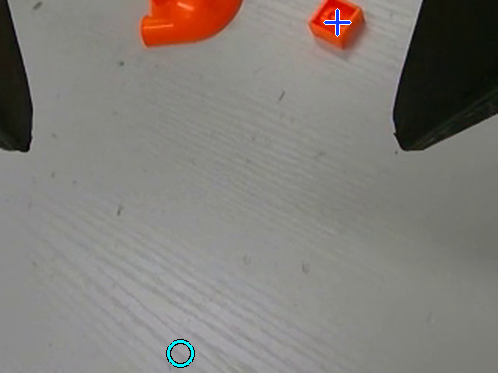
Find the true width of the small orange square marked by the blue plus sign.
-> 1.9 centimetres
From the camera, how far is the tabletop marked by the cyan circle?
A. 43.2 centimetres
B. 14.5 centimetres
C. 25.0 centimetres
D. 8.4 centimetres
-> C
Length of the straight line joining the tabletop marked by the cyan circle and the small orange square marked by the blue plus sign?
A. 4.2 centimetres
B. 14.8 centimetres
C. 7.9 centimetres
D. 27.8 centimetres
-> B
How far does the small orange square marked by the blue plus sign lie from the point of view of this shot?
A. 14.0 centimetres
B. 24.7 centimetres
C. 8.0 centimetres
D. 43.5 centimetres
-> B
